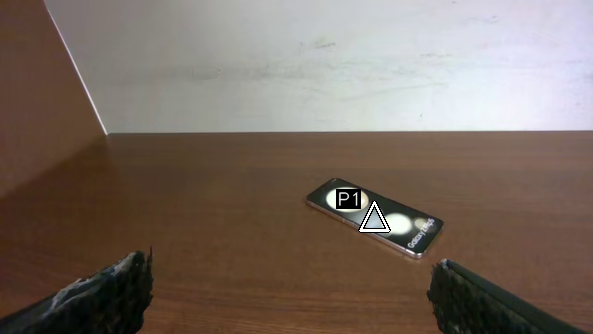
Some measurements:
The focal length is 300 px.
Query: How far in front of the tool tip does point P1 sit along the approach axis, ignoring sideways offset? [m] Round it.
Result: 0.24 m
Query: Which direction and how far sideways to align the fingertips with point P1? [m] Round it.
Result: right: 0.10 m
